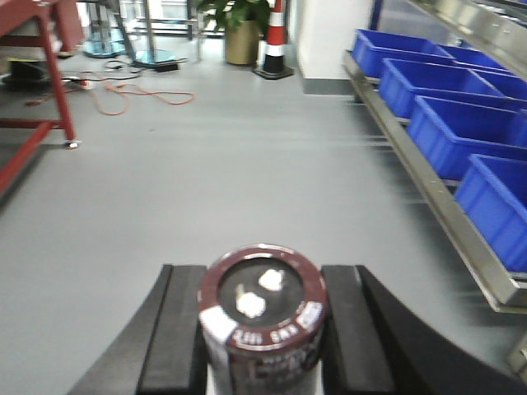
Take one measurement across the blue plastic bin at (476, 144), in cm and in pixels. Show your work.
True size ≈ 39.3 cm
Endpoints: (408, 132), (518, 152)
Size in pixels = √((518 - 408)² + (152 - 132)²) = 112 px
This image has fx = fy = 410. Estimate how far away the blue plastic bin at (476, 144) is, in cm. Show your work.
Depth = focal length · true size / size in pixels = 410 · 39.3 / 112 = 143.9 cm
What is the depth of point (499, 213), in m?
1.179
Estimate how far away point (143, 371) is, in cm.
8.4
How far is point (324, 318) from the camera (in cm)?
10.3
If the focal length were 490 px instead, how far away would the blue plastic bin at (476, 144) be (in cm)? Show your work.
Depth = focal length · true size / size in pixels = 490 · 39.3 / 112 = 171.9 cm
